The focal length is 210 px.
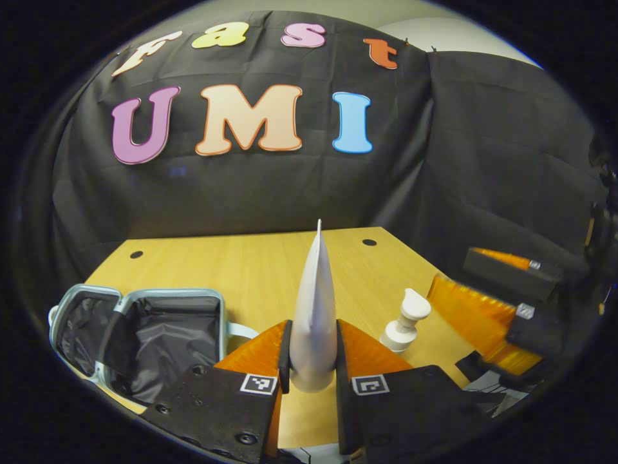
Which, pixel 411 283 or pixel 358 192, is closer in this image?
pixel 411 283

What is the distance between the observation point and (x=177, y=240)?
25.46 inches

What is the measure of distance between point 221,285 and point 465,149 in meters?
1.10

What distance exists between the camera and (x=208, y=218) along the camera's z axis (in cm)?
67.5

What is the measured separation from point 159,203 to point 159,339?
543 millimetres

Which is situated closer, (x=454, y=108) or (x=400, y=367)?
(x=400, y=367)

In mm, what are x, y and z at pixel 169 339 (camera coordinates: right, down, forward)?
(-250, 212, 255)

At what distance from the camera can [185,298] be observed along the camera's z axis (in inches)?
12.10

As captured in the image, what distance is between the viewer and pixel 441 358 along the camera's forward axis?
0.815 feet

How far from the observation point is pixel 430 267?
0.55 metres

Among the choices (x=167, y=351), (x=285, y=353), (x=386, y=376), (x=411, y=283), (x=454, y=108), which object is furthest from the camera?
(x=454, y=108)

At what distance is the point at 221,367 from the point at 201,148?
26.34 inches

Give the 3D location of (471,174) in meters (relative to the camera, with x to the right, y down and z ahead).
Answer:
(0.726, -0.303, 0.680)

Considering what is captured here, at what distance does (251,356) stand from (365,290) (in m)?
0.41

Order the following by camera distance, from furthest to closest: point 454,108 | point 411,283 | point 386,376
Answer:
point 454,108 → point 411,283 → point 386,376

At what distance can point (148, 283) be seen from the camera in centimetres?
40.7

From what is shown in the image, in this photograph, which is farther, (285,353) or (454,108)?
(454,108)

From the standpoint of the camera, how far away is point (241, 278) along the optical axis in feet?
1.59

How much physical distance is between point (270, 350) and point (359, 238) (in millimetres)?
676

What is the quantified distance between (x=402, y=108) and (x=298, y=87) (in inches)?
17.06

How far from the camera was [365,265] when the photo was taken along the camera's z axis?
56.2 centimetres

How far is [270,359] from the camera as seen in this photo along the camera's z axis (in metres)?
0.08

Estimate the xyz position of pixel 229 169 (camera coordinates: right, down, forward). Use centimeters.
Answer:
(-25.7, -23.0, 60.4)
